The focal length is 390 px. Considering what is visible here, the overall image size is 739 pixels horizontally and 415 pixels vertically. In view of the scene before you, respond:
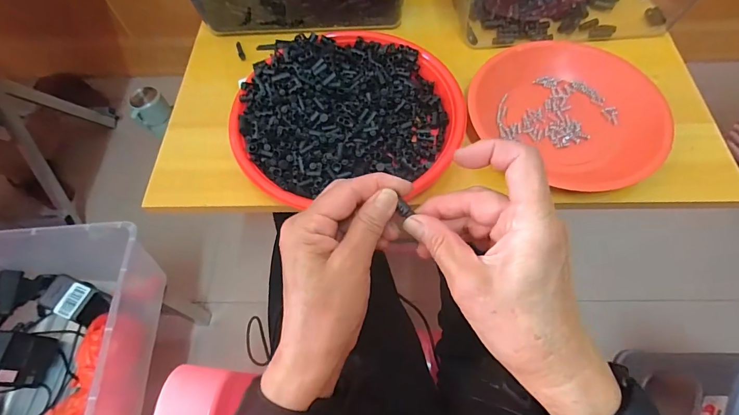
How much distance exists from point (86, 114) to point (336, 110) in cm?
94.8

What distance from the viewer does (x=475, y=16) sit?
19.76 inches

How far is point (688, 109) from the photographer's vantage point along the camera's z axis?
0.430 meters

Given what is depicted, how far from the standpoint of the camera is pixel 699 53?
1349 mm

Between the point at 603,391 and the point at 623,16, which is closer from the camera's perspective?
the point at 603,391

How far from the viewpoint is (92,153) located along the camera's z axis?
1188 millimetres

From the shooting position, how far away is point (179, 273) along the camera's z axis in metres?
0.871

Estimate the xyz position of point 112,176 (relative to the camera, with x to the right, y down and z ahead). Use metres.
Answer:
(-0.693, -0.085, 1.063)

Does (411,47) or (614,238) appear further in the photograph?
(614,238)

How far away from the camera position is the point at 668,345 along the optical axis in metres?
0.896

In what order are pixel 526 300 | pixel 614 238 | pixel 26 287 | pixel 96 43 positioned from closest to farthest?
1. pixel 526 300
2. pixel 26 287
3. pixel 614 238
4. pixel 96 43

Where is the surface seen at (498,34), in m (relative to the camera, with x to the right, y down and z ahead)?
(0.160, -0.216, 0.490)

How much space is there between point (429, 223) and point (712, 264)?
0.951 meters

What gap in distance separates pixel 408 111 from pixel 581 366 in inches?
11.67

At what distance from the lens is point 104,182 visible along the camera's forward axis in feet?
3.445

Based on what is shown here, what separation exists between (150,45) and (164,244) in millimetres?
739

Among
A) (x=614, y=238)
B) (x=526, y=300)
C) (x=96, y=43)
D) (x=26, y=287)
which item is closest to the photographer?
(x=526, y=300)

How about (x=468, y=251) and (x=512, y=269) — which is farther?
(x=468, y=251)

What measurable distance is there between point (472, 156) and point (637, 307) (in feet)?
3.073

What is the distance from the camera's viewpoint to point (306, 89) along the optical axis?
0.420 m

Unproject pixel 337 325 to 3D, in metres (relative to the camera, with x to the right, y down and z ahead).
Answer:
(-0.018, 0.066, 0.222)

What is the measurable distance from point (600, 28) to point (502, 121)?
0.203 metres

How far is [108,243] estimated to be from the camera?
2.189 feet
